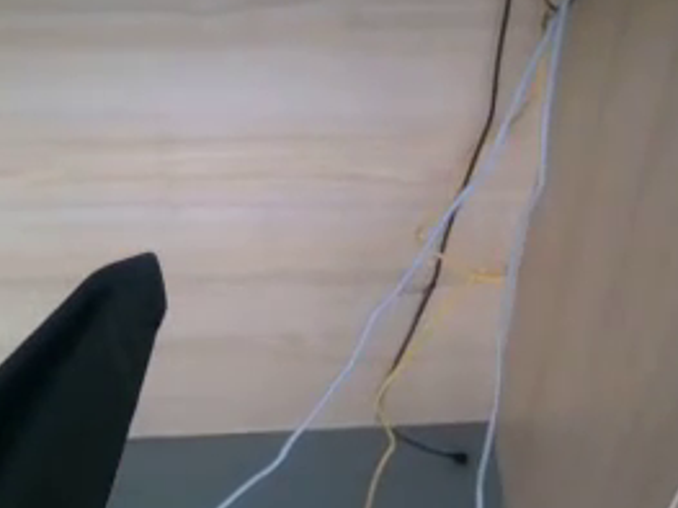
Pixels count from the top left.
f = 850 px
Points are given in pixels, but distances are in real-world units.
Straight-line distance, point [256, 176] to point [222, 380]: 0.325m.
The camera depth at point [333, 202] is 0.903m.
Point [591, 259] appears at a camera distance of 0.712m.
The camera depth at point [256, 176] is 0.882m.
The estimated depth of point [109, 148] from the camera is 0.855m.
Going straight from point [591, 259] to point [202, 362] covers 0.539m.
